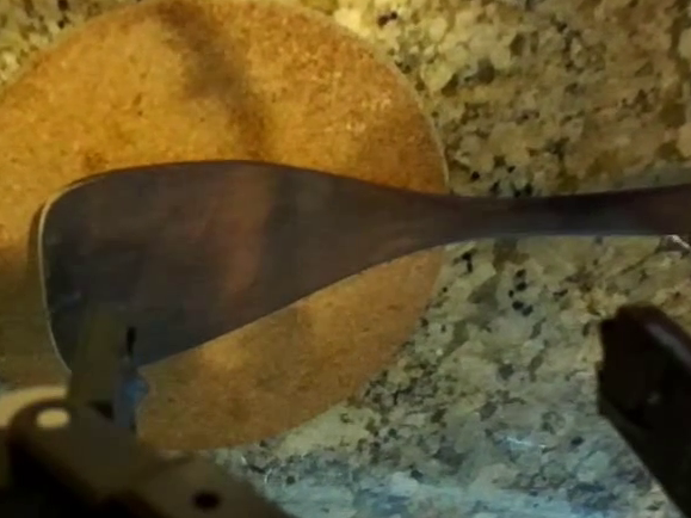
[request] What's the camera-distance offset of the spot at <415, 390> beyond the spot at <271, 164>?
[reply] 0.084 meters
